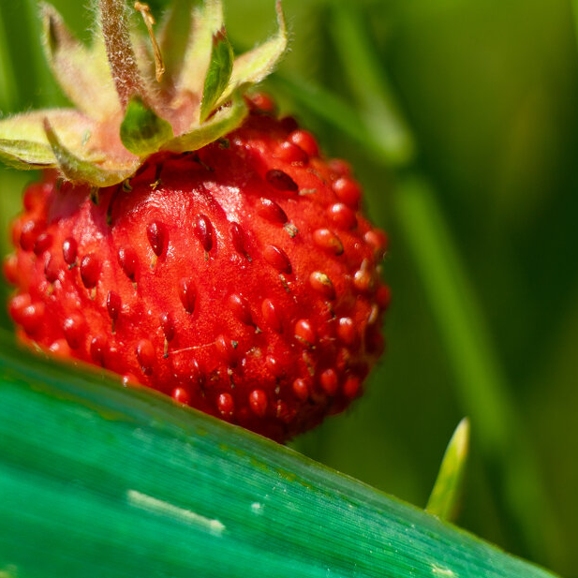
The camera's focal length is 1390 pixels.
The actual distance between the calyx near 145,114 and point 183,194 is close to 3 mm.
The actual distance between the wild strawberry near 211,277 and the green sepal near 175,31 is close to 9 mm.
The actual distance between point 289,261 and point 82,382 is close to 11 mm.
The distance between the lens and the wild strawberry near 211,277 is 41 mm.
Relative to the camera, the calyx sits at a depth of 41 mm.
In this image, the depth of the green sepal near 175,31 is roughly 46 mm.
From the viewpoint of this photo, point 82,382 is 33 mm away.
